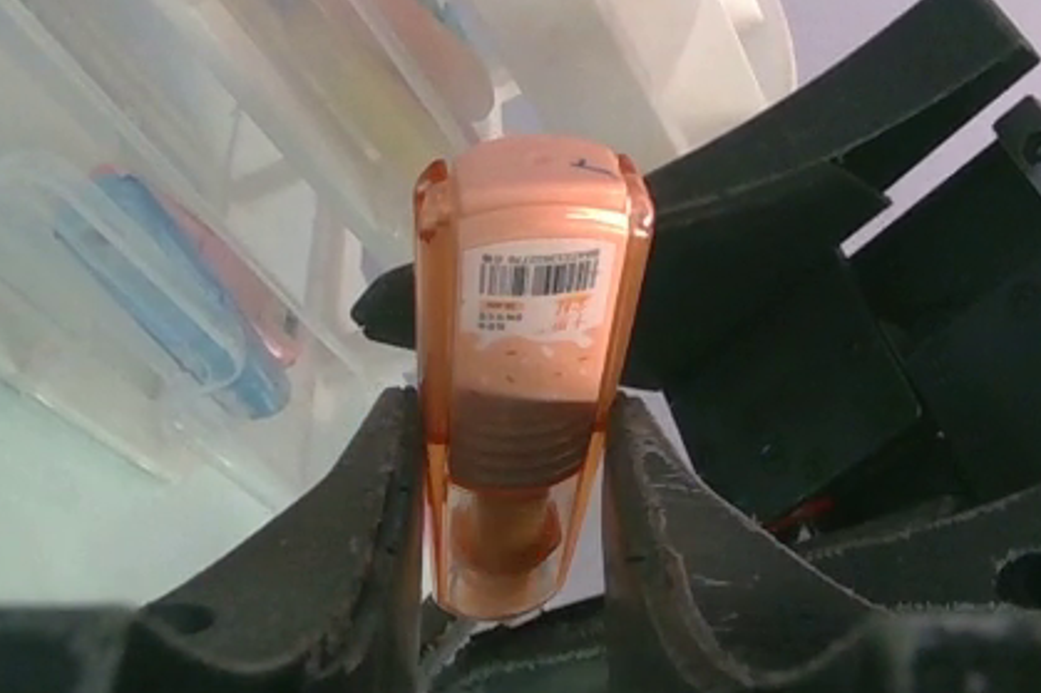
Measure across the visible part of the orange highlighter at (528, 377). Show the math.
True span ≈ 2.4 cm
Edges: (421, 377), (617, 377)
Apparent span = 617 - 421 = 196 px
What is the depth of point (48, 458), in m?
0.34
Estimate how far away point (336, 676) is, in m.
0.06
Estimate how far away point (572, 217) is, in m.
0.11
